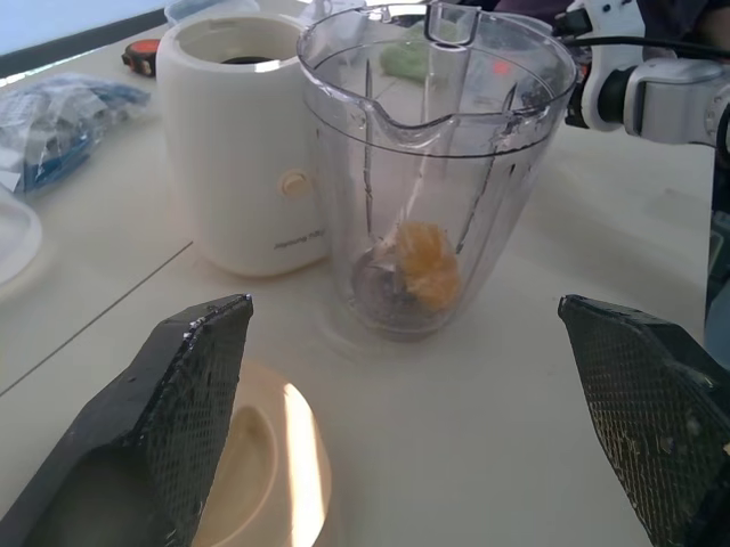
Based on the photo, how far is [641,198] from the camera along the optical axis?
1.449 feet

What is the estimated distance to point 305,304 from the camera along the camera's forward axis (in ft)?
1.09

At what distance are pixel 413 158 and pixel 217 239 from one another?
0.18 m

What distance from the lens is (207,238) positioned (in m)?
0.32

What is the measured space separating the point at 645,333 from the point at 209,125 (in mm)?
253

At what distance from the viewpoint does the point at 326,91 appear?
181 mm

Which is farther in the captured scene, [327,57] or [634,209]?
[634,209]

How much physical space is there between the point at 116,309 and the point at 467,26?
0.30m

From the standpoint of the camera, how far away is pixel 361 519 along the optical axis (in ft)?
0.77

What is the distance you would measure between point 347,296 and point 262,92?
0.465 feet

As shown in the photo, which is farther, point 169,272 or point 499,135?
point 169,272

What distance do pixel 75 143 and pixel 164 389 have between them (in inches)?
18.70

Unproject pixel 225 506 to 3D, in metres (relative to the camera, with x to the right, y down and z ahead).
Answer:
(-0.067, 0.115, 0.221)

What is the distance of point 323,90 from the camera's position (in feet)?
0.59

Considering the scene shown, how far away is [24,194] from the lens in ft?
1.29

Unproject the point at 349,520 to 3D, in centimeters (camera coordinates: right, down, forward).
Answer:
(-0.7, 12.8, 23.3)

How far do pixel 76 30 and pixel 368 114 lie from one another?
798mm

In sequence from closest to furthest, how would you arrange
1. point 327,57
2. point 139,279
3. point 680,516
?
point 680,516
point 327,57
point 139,279

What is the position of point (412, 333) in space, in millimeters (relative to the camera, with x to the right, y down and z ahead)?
(34, 40, 307)

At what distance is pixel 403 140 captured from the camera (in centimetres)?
17.9

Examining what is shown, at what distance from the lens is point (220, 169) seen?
279 mm

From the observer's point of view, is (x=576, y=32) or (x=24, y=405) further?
(x=576, y=32)

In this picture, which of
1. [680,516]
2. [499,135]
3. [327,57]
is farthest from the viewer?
[327,57]
